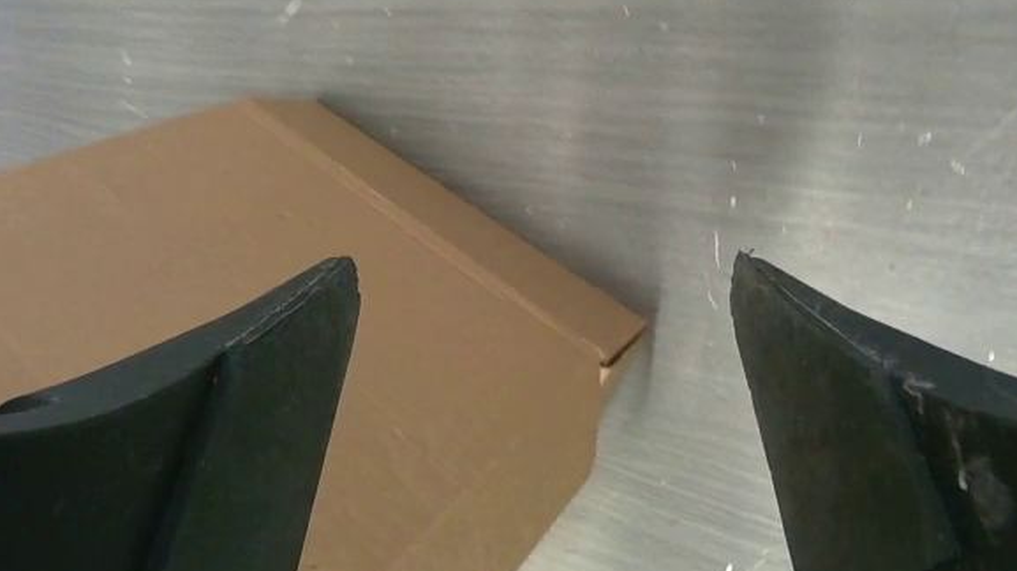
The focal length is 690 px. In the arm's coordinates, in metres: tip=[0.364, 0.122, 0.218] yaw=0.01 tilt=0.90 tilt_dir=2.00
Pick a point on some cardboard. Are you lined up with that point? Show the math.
Cardboard: pixel (131, 237)
Where the gripper would land if it went straight down: (740, 190)
Gap right in the image ≈ -0.221 m
Gap up in the image ≈ -0.016 m
Image right, in the arm's axes = (cos(yaw), sin(yaw)) = (cos(0.01), sin(0.01)) = (1.000, 0.010)
Image up, in the arm's axes = (-sin(yaw), cos(yaw)) = (-0.010, 1.000)
Move = gap right × image right + gap up × image up = -0.221 × (1.000, 0.010) + (-0.016) × (-0.010, 1.000) = (-0.221, -0.018) m
Target = tip + move = (0.364, 0.122) + (-0.221, -0.018) = (0.143, 0.104) m
Length of the move = √((-0.221)² + (-0.018)²) = 0.222 m
Lined up (within 0.02 m)? 0.222 ≥ 0.02, so no
